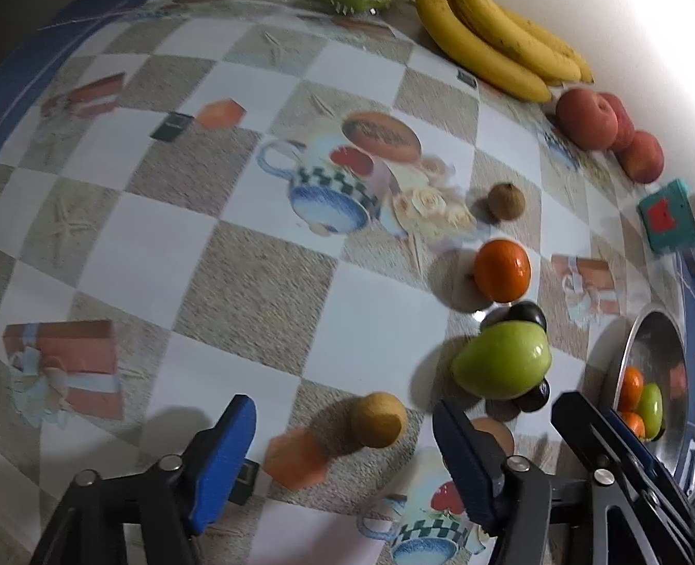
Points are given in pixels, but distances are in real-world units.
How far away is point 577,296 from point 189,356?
0.856 feet

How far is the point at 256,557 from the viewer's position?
0.11 metres

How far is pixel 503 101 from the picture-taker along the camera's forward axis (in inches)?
9.34

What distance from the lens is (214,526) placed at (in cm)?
11.0

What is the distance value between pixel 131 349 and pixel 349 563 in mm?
157

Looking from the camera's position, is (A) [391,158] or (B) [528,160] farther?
(B) [528,160]

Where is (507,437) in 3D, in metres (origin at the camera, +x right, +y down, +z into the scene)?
(0.097, 0.090, 0.157)

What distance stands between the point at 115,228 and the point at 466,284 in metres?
0.20

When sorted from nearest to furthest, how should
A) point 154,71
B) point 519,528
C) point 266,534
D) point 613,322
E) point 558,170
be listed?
point 519,528 → point 266,534 → point 154,71 → point 613,322 → point 558,170

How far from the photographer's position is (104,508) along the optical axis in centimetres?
4.6

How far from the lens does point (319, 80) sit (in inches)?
7.60

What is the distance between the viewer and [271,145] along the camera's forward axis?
171 millimetres

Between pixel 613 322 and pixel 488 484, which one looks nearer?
pixel 488 484

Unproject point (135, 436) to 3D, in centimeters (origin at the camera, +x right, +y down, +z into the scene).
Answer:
(-10.2, 7.1, 11.4)

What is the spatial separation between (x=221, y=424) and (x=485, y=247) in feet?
0.49

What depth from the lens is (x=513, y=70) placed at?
221mm

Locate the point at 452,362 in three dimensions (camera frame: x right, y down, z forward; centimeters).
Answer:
(5.4, 4.0, 15.2)

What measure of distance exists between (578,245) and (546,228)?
42 millimetres

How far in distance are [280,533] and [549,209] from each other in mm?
282

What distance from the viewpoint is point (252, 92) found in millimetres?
179

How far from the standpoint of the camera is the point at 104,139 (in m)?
0.15

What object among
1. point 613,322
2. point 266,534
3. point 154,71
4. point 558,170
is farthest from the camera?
point 558,170

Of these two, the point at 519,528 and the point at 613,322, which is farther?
the point at 613,322
